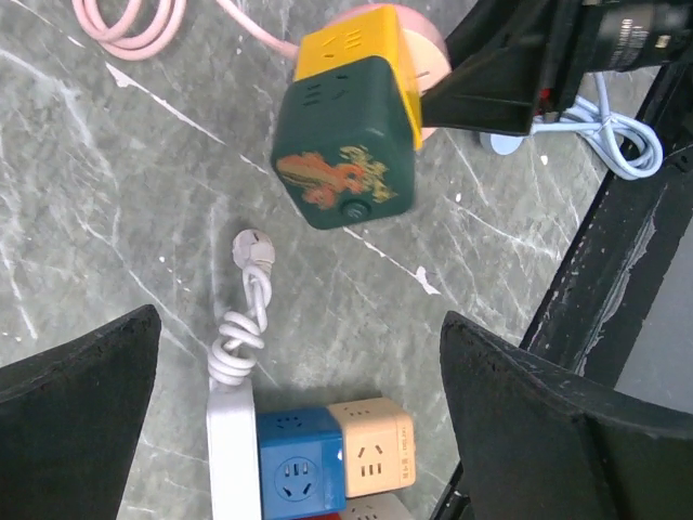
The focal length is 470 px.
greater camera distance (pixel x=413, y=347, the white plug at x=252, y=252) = pixel x=413, y=347
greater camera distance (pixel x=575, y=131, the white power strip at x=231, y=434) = pixel x=575, y=131
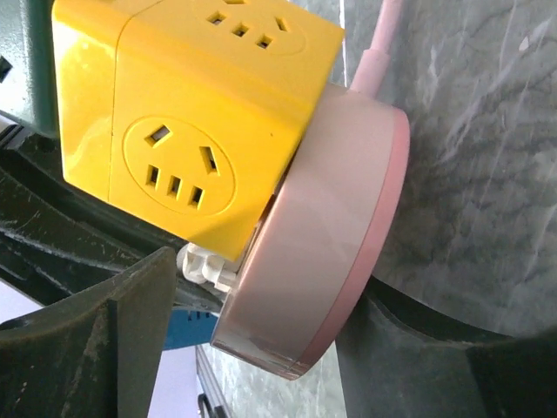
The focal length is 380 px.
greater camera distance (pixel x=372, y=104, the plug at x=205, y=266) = plug at x=205, y=266
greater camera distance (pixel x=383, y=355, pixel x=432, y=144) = pixel x=432, y=144
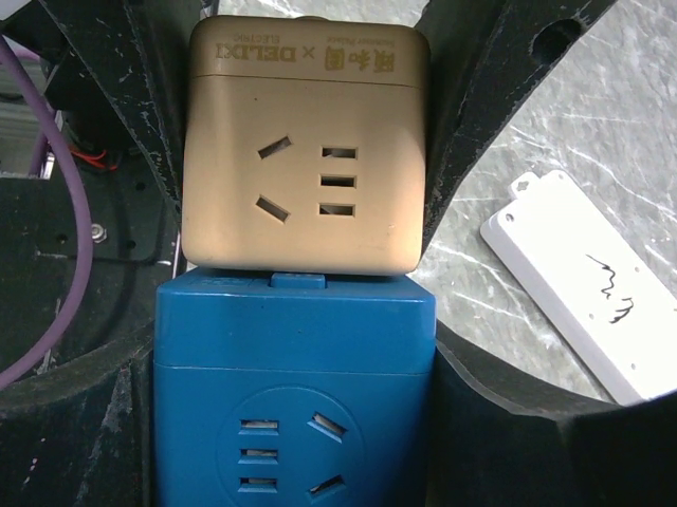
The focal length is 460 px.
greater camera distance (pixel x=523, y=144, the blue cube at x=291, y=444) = pixel x=523, y=144
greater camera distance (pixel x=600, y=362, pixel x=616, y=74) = pixel x=616, y=74
